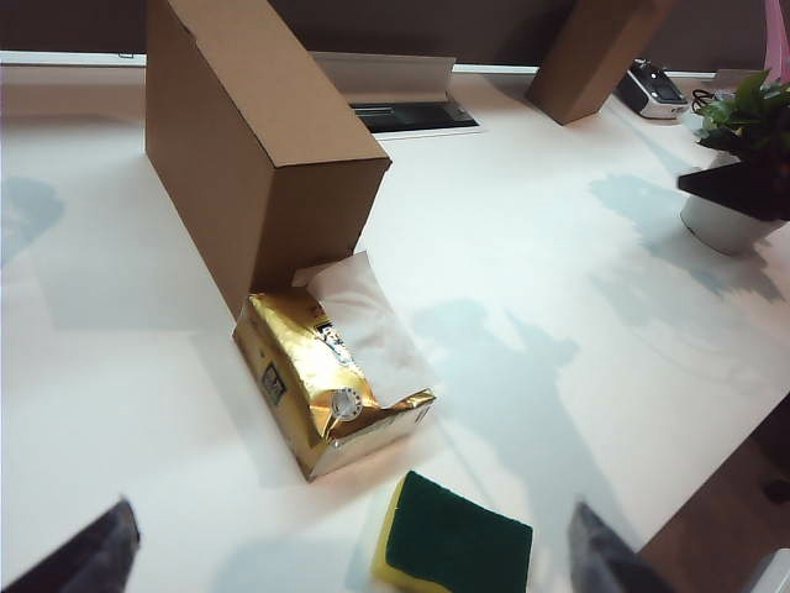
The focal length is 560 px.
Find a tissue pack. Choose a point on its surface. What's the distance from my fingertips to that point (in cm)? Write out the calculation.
Where the fingertips would meet: at (350, 522), depth: about 9.5 cm
Tissue pack: at (327, 413), depth: about 38.2 cm
Forward = object depth - fingertip depth = 38.2 - 9.5 = 28.7 cm
Right of the fingertips: about -4.4 cm
Down from the fingertips: about 4.1 cm
Distance = sqrt(forward^2 + right^2 + down^2) = sqrt(28.7^2 + (-4.4)^2 + 4.1^2) = 29.3 cm
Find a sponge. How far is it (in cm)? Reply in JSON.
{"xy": [442, 544], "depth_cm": 38.0}
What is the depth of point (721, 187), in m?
0.45
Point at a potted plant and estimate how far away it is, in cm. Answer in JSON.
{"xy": [738, 203], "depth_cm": 43.6}
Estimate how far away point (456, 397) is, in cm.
50.9
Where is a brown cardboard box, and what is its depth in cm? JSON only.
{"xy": [269, 169], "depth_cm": 35.3}
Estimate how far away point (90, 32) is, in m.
0.59
